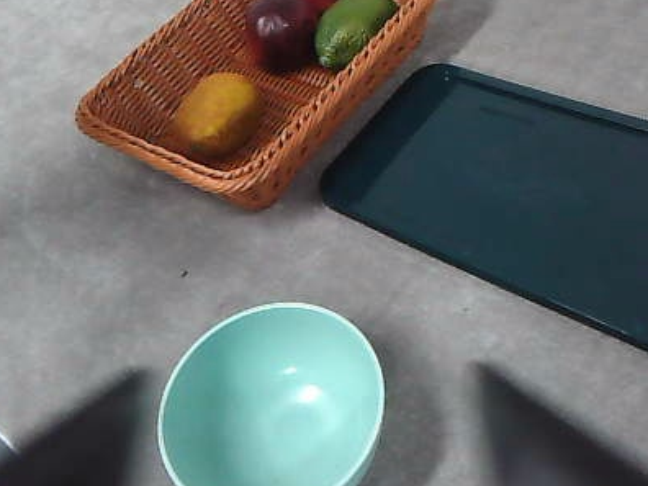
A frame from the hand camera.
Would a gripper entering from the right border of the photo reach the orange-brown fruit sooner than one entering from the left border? No.
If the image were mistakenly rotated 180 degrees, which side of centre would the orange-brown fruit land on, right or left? Right.
